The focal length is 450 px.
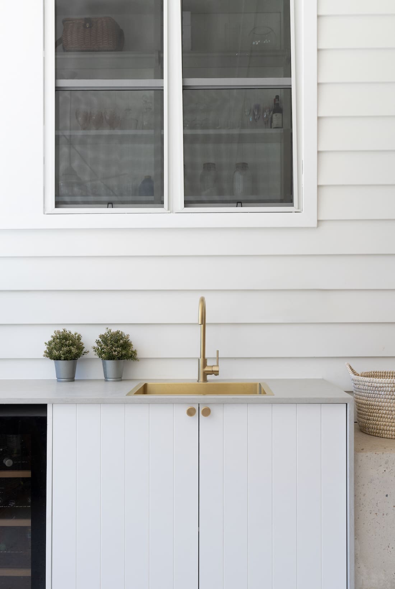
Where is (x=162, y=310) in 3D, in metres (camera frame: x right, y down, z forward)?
(-0.15, 0.07, 1.98)

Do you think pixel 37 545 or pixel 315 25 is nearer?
pixel 37 545

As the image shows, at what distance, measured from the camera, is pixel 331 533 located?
58.8 inches

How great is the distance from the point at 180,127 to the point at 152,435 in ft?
4.26

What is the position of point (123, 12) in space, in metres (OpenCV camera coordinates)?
(-0.33, -1.25, 2.01)

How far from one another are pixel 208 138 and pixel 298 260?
0.67 m

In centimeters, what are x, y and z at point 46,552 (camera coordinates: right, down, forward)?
(-51, 86, 152)

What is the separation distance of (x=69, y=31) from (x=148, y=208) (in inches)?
34.0

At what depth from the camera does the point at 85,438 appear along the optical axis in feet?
4.99

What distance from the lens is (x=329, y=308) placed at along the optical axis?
1980 millimetres

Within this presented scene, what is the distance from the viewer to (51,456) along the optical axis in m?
1.53

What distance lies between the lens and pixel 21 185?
1993 millimetres

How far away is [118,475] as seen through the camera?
151cm

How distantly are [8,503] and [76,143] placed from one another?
1464 millimetres

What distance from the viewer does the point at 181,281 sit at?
1.98m

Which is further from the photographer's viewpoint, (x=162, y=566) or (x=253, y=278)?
(x=253, y=278)

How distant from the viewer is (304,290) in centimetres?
198

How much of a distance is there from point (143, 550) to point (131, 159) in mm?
1538

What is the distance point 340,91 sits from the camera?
1979 millimetres

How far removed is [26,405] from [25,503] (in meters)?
0.32
